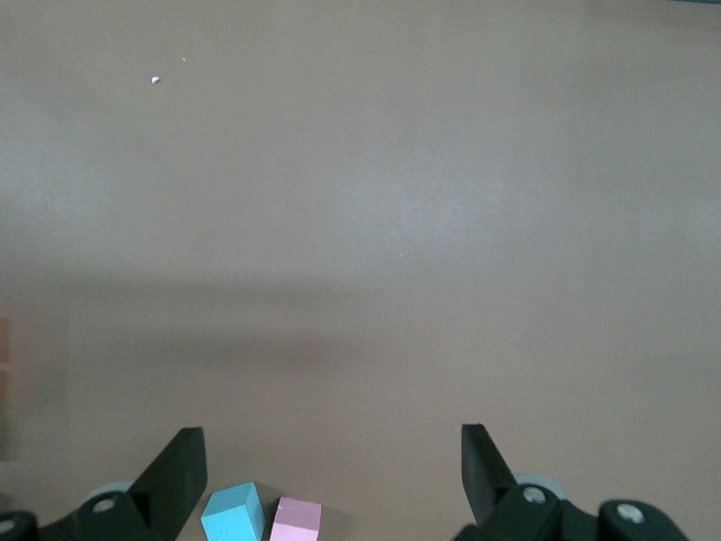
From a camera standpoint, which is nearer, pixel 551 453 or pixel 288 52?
pixel 288 52

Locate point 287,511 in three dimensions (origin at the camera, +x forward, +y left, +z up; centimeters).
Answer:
(58.7, 10.2, -32.4)

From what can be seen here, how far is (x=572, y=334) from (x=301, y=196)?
0.42 meters

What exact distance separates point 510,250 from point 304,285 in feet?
0.93

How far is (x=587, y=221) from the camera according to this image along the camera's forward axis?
591mm

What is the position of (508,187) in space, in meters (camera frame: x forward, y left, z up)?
(0.585, -0.195, 0.114)

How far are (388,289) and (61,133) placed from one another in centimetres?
47.5

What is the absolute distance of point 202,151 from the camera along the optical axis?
0.57 meters

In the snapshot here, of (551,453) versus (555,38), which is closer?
(555,38)

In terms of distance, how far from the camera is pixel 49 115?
1.846ft

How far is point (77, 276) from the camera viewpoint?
579 millimetres

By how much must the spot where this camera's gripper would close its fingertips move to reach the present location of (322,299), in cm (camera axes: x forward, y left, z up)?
(42.6, 4.4, 2.3)

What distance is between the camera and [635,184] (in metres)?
0.59

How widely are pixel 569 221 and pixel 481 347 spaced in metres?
0.21

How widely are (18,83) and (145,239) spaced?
0.25 m

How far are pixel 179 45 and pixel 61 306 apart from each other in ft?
1.24

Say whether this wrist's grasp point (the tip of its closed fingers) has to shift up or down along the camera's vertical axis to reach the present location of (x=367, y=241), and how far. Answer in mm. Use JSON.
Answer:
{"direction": "up", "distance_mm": 101}

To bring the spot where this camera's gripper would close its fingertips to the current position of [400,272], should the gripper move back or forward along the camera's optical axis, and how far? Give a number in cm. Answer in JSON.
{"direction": "forward", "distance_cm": 42.5}

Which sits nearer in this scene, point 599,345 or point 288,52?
point 288,52

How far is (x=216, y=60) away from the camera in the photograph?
1.848 feet

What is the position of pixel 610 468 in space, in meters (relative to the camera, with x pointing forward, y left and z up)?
(0.618, -0.353, -0.280)

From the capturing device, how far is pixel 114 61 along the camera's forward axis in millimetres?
560

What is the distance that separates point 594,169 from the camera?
586mm

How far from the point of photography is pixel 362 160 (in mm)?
578

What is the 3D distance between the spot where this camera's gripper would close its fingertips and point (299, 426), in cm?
47.0
